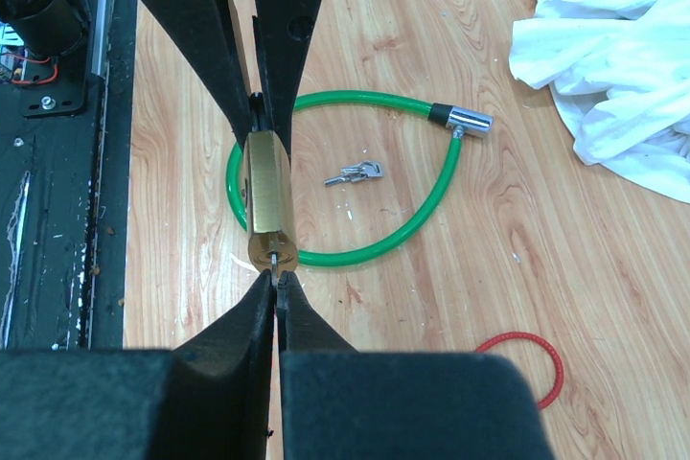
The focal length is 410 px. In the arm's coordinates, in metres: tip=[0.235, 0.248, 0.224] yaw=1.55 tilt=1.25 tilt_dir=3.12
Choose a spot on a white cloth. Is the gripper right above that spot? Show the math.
White cloth: pixel (614, 52)
Going straight down, the gripper lands at: (279, 281)
Offset right in the image ≈ 0.280 m
Offset up in the image ≈ 0.237 m
Image right, in the arm's axes = (cos(yaw), sin(yaw)) = (cos(1.55), sin(1.55)) = (0.021, 1.000)
Image up, in the arm's axes = (-sin(yaw), cos(yaw)) = (-1.000, 0.021)
Move = offset right * image right + offset up * image up = 0.280 * (0.021, 1.000) + 0.237 * (-1.000, 0.021) = (-0.231, 0.285) m
Goal = tip + move = (0.235, 0.248) + (-0.231, 0.285) = (0.004, 0.533) m
Length of the move = sqrt((-0.231)^2 + 0.285^2) = 0.367 m
Lined up (within 0.02 m)? 0.367 >= 0.02, so no
